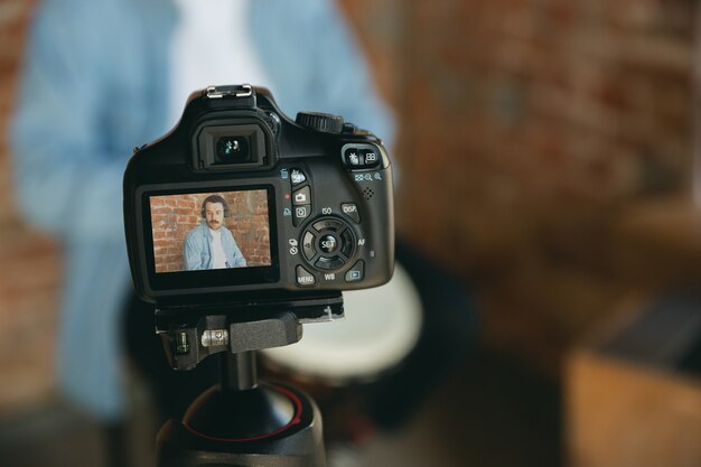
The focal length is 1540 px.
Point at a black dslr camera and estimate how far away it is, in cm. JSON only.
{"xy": [256, 204], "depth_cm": 74.3}
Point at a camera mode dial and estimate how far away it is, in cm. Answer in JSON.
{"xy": [320, 121], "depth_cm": 76.4}
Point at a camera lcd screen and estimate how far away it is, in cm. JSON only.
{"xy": [211, 231], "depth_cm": 73.5}
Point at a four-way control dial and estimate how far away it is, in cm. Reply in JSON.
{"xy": [328, 243], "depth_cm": 76.6}
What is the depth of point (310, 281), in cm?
76.1
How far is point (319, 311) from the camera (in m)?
0.76
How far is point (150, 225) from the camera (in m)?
0.73
